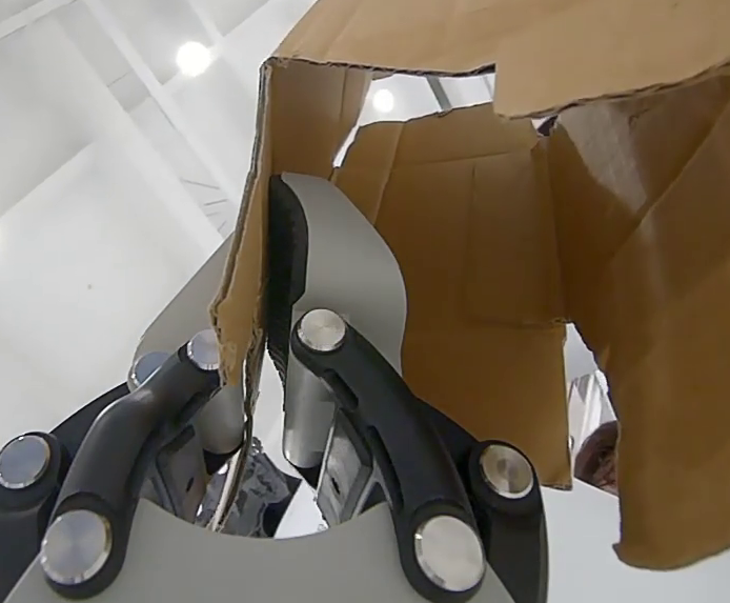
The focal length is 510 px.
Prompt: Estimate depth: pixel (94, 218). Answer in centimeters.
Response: 401.1 centimeters

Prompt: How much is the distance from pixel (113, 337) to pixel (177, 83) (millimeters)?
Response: 2400 millimeters

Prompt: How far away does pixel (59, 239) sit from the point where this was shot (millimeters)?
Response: 3872 millimeters

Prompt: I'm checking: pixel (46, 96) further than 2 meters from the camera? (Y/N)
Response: Y

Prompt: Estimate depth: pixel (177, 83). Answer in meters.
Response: 4.352 meters

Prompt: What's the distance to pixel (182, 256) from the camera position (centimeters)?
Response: 449.2 centimeters

